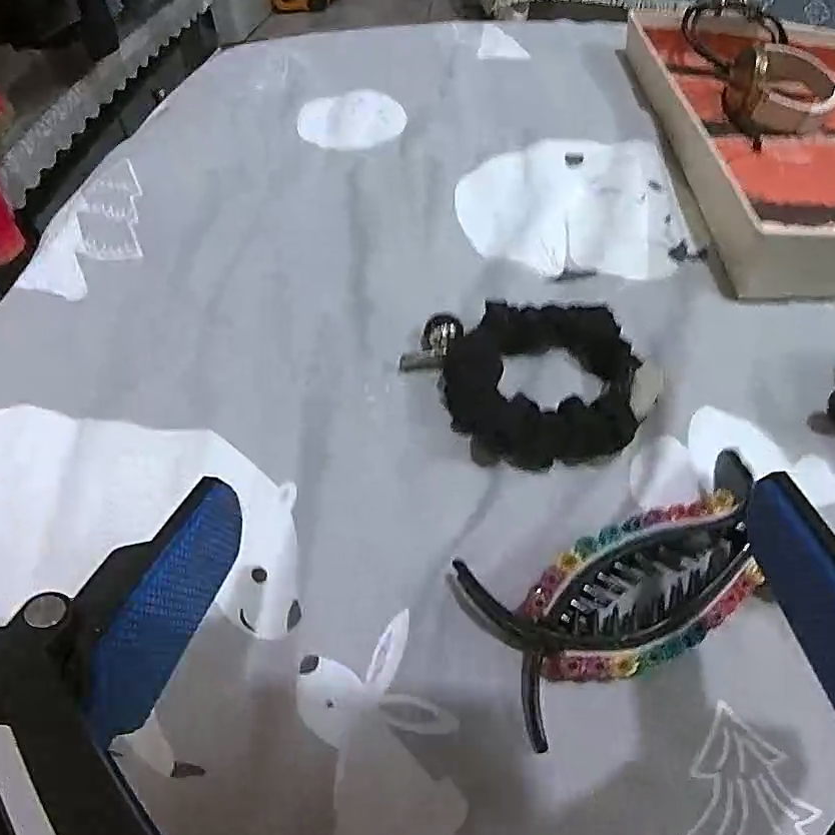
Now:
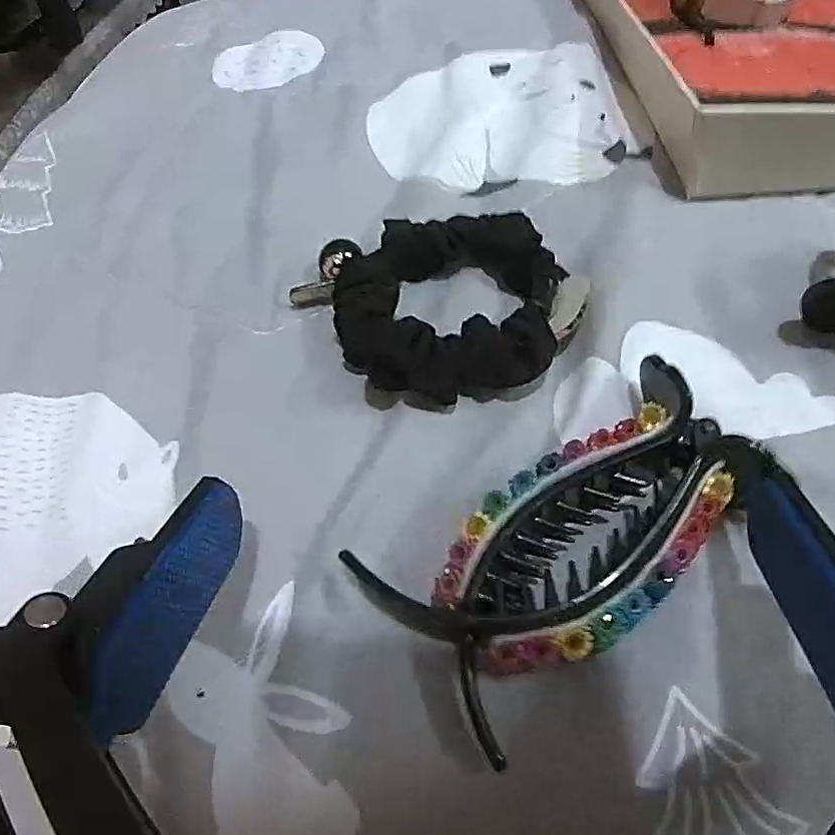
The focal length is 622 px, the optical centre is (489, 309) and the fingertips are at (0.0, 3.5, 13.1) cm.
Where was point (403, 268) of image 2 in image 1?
[504, 347]
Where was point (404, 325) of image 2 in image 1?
[517, 403]
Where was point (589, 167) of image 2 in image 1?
[656, 265]
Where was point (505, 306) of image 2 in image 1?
[589, 386]
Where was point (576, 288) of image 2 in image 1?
[650, 377]
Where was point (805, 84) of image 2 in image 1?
out of view
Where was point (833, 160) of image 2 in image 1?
out of view
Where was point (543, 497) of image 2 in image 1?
[625, 549]
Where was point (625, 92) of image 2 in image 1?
[683, 190]
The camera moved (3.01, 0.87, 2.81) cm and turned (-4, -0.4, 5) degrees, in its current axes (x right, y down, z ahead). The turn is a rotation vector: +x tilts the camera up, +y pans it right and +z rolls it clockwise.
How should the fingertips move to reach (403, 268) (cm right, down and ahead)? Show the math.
Same point in image 1: (504, 347)
Lens distortion: small
With the camera's turn undone = (504, 347) rotated by (4, 0.4, -5) degrees = (510, 302)
Shift in x = 510 − 403 = 107 px
Pixels from centre = 510 − 489 = 21 px
Depth = (focal length × move right − pixels from centre × move ahead) / shift = (622 × 3.01 − 21 × 2.81) / 107 = (1872.22 − 59.01) / 107 = 1813.21 / 107 = 16.9 cm
Right of the camera = (x − centre x) × depth / focal length = (403 − 489) × 16.9 / 622 = -2.3 cm
Down from the camera = (y − centre y) × depth / focal length = (268 − 309) × 16.9 / 622 = -1.1 cm
Offset = (right, down, depth) − fingertips = (-2.3, -1.1, 16.9) − (0.0, 3.5, 13.1) = (-2.3, -4.6, 3.8) cm
Is that point where the fingertips would close? no
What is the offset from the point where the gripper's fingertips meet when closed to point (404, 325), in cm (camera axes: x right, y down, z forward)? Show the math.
Same point in image 1: (517, 403)
Lens distortion: small
With the camera's turn undone = (517, 403) rotated by (4, 0.4, -5) degrees = (527, 356)
Shift in x = 527 − 404 = 123 px
Pixels from centre = 527 − 489 = 38 px
Depth = (focal length × move right − pixels from centre × move ahead) / shift = (622 × 3.01 − 38 × 2.81) / 123 = (1872.22 − 106.78) / 123 = 1765.44 / 123 = 14.4 cm
Right of the camera = (x − centre x) × depth / focal length = (404 − 489) × 14.4 / 622 = -2.0 cm
Down from the camera = (y − centre y) × depth / focal length = (325 − 309) × 14.4 / 622 = 0.4 cm
Offset = (right, down, depth) − fingertips = (-2.0, 0.4, 14.4) − (0.0, 3.5, 13.1) = (-2.0, -3.1, 1.3) cm
Is that point where the fingertips would close? no
